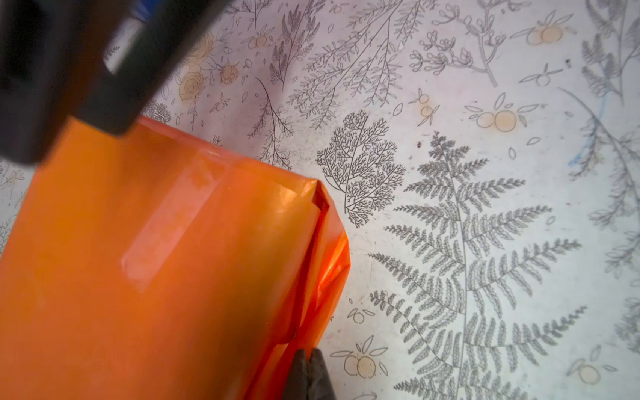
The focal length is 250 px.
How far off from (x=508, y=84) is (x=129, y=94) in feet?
0.64

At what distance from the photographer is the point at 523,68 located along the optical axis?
163mm

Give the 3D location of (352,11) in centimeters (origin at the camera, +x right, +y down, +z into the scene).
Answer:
(2.5, -13.7, 20.9)

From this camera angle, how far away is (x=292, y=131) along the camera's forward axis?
193 mm

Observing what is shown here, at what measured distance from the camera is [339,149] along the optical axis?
17.9 cm

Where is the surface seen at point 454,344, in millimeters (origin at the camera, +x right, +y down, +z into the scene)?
(70, 71, 131)

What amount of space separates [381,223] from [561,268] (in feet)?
0.29

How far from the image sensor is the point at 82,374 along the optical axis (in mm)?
90

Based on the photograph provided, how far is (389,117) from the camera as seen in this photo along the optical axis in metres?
0.18

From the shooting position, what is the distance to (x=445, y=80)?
17.3 cm

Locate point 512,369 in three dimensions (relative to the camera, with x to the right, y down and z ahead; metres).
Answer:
(0.094, 0.078, 0.122)

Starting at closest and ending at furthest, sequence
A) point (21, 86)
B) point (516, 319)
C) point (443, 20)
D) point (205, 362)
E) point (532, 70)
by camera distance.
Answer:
point (21, 86), point (205, 362), point (516, 319), point (532, 70), point (443, 20)

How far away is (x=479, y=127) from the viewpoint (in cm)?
15.9

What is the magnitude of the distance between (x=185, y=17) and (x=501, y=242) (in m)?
0.16

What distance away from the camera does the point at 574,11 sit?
0.16 meters

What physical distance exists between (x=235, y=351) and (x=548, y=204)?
6.54 inches

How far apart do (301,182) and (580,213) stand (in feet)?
0.48

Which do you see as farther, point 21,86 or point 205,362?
point 205,362

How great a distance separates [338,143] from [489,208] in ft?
0.32

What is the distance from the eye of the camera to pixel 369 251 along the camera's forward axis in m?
0.15

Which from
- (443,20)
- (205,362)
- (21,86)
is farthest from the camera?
(443,20)

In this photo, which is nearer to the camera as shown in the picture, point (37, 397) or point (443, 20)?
point (37, 397)

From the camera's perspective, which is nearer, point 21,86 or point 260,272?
point 21,86
